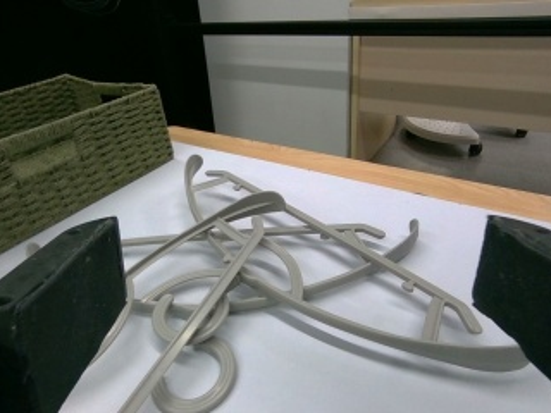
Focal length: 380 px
camera range gap the basket located at 11,172 over the point at 209,348 (metres): 0.12
camera range gap the point at 427,143 over the point at 536,183 (metres): 0.38
camera range gap the point at 479,80 over the point at 49,49 (metres): 0.20
the point at 486,92 distance from lens (metres): 1.28
Euclidean the basket located at 11,172–the point at 486,92 (metres): 1.38
range to the point at 522,133 (metres): 1.92
